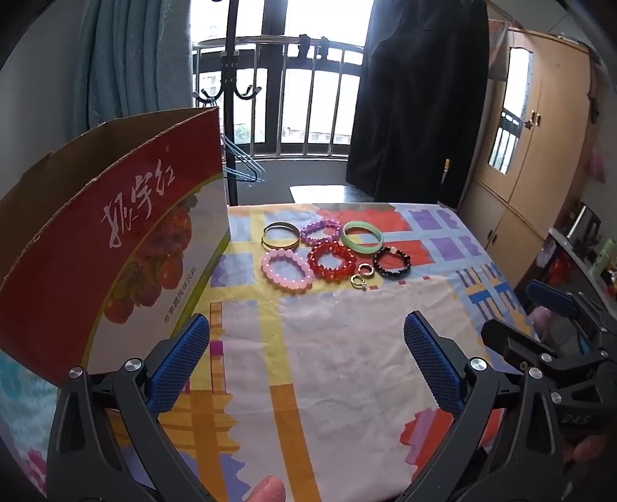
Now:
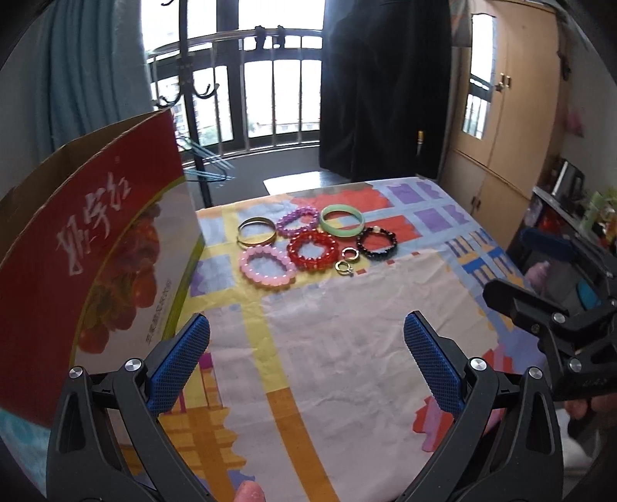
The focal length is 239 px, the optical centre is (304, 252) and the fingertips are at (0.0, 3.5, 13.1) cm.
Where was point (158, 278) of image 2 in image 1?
[185, 264]
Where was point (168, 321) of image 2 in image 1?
[186, 306]
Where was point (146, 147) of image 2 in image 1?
[194, 142]
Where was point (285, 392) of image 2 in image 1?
[287, 388]
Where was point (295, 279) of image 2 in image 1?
[311, 285]
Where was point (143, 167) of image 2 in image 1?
[188, 160]
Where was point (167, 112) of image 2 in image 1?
[216, 111]
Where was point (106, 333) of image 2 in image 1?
[131, 307]
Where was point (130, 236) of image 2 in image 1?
[167, 221]
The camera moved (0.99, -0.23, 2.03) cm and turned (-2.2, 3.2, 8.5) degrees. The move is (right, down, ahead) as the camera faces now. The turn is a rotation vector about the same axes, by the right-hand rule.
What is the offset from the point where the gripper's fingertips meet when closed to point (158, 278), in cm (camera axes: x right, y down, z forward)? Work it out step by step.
Match in image 1: (185, 264)
Lens distortion: too large to triangulate
Estimated depth ≈ 21.7 cm
Right of the camera ≈ -15.4 cm
Down from the camera ≈ 2.7 cm
From the fingertips = (right, down, depth) − fingertips = (-15.4, 2.7, 21.7) − (0.0, 3.5, 13.1) = (-15.4, -0.8, 8.6) cm
Would the fingertips close on that exact spot? no
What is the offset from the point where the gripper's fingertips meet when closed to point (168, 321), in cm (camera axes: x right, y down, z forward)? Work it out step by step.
Match in image 1: (186, 306)
Lens distortion: too large to triangulate
Estimated depth ≈ 23.4 cm
Right of the camera ≈ -15.6 cm
Down from the camera ≈ 7.9 cm
From the fingertips = (right, down, depth) − fingertips = (-15.6, 7.9, 23.4) − (0.0, 3.5, 13.1) = (-15.6, 4.4, 10.3) cm
Would the fingertips close on that exact spot? no
